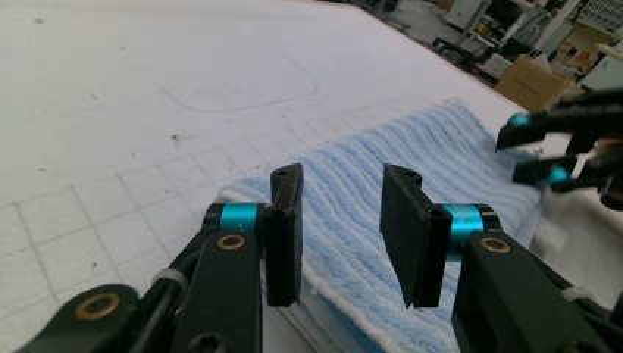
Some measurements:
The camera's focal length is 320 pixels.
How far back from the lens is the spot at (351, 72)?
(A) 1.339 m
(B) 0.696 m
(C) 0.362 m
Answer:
(C) 0.362 m
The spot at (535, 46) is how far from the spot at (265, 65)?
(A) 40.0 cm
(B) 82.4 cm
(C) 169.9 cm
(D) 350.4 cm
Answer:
(D) 350.4 cm
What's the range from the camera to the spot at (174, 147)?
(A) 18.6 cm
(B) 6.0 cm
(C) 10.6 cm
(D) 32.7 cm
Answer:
(A) 18.6 cm
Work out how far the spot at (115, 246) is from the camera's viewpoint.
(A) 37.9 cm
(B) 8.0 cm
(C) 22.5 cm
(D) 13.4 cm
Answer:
(D) 13.4 cm
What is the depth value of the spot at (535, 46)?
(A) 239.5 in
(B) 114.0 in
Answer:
(B) 114.0 in
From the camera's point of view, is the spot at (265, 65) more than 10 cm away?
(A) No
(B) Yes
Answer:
(B) Yes
